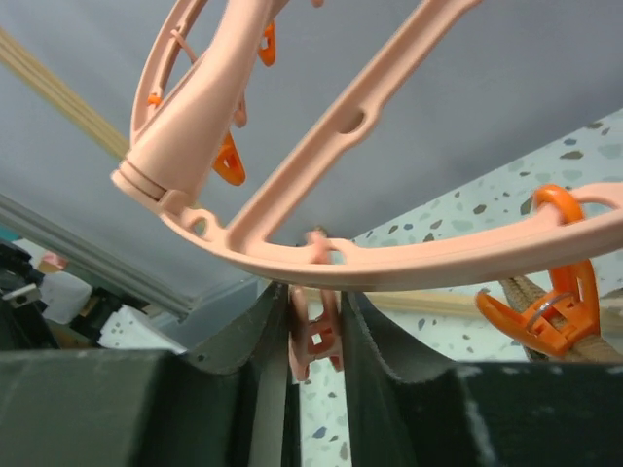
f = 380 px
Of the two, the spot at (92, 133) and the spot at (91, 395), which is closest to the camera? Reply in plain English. Looking at the spot at (92, 133) and the spot at (91, 395), the camera sits closer to the spot at (91, 395).
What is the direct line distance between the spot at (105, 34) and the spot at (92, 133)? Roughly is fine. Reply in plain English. From the spot at (105, 34) to the spot at (92, 133) it is 0.13m.
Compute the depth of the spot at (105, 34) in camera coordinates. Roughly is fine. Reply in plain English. From where the picture was taken, the spot at (105, 34) is about 0.45m away.
